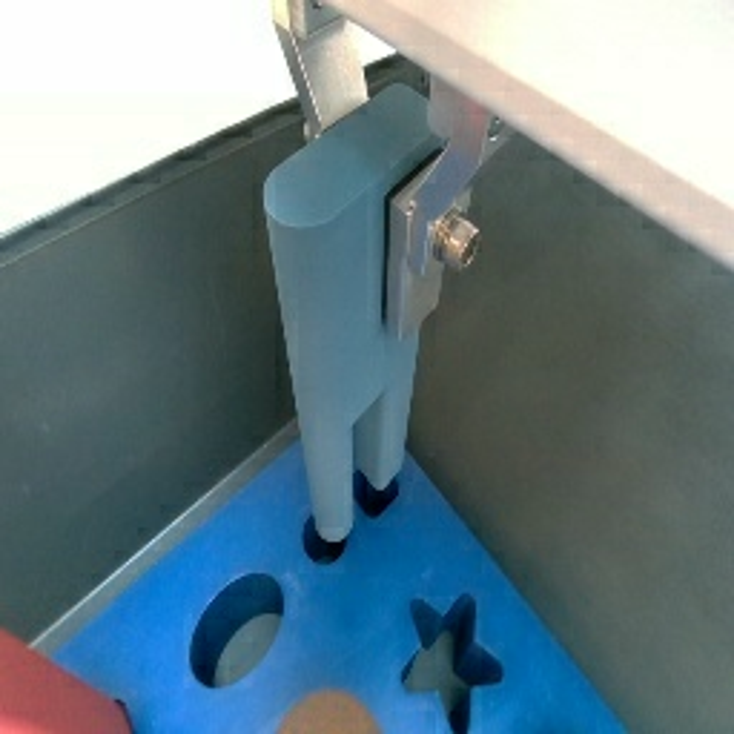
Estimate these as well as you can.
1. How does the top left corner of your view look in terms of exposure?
Overexposed, almost pure white
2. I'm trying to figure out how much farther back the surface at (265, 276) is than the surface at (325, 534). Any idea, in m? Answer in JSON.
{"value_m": 0.048}
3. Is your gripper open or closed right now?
My gripper looks nearly closed, with only a narrow gap between the two fingertips.
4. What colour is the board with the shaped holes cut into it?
Bright blue
